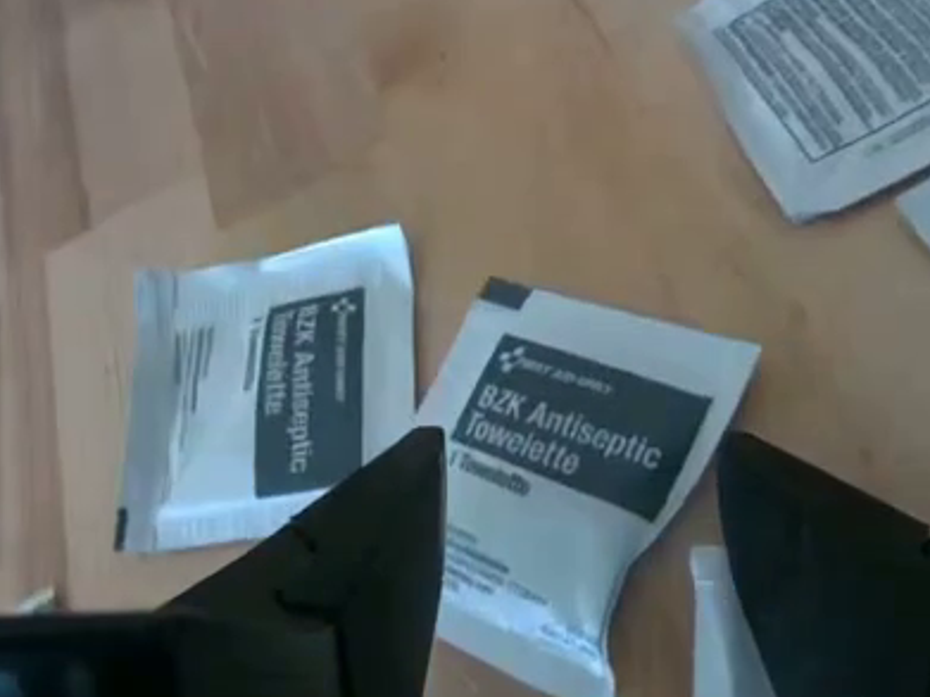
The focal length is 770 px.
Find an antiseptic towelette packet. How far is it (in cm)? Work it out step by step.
Position in the image: (572, 469)
Endpoints: (476, 658), (619, 311)
Span in pixels = √((619 − 476)² + (658 − 311)²) = 375 px
Actual span ≈ 5.6 cm
Depth = focal length × actual span ÷ span in pixels = 770 × 5.6 ÷ 375 = 11.5 cm
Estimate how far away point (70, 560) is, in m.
0.140
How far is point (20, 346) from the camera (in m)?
0.166
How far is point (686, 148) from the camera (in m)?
0.133
